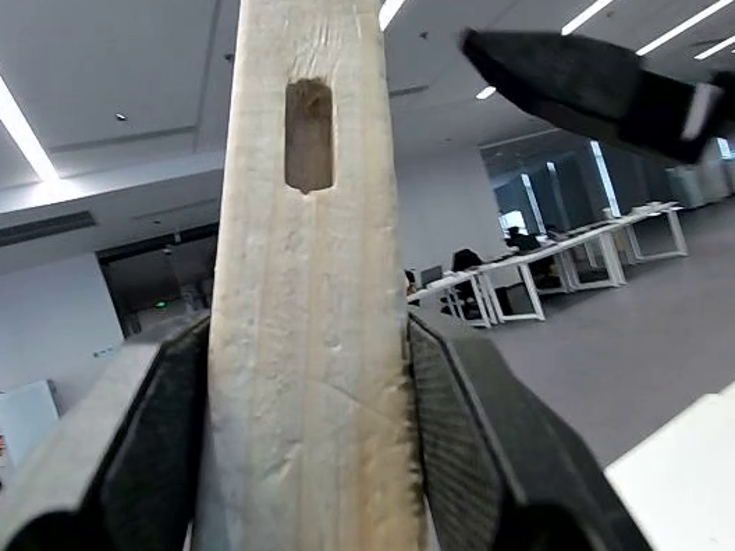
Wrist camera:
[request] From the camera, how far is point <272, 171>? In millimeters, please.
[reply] 93
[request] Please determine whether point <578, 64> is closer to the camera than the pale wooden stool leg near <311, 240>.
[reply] No
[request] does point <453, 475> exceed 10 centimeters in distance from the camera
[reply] No
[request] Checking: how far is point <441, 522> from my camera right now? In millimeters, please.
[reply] 71
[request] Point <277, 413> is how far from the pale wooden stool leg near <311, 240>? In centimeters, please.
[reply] 3.6
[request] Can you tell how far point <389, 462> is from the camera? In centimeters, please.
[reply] 7.4
